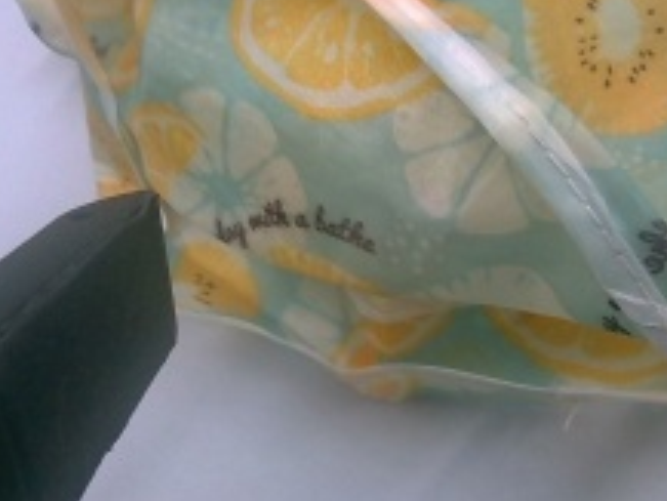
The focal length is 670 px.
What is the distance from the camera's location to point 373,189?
0.12m

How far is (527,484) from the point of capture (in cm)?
13.6

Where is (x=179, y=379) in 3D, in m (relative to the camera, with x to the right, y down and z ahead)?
(-0.037, 0.032, 0.172)

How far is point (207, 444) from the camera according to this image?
16.2cm

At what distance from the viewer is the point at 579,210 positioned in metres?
0.09

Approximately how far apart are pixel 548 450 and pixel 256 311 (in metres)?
0.07

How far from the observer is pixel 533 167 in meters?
0.09

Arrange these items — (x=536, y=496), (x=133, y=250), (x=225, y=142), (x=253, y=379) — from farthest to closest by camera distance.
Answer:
(x=253, y=379)
(x=536, y=496)
(x=225, y=142)
(x=133, y=250)

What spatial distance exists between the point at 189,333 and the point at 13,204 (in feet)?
0.26

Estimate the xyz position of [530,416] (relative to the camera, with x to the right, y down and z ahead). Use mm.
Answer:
(43, 36, 142)

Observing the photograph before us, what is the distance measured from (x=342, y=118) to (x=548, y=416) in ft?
0.26

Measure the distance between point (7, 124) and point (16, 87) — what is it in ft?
0.05

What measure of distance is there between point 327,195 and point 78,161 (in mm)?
122

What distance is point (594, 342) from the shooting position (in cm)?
12.6

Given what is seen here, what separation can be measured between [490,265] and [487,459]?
5.0cm

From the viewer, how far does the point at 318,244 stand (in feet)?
0.39

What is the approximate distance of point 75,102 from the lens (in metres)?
0.23

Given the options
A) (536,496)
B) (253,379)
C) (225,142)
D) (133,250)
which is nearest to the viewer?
(133,250)

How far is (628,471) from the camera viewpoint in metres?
0.13

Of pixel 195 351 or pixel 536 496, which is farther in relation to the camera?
pixel 195 351

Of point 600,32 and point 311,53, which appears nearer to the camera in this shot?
point 311,53

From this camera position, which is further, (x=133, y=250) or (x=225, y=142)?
(x=225, y=142)

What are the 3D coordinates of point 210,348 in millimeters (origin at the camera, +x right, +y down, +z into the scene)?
(-30, 25, 173)
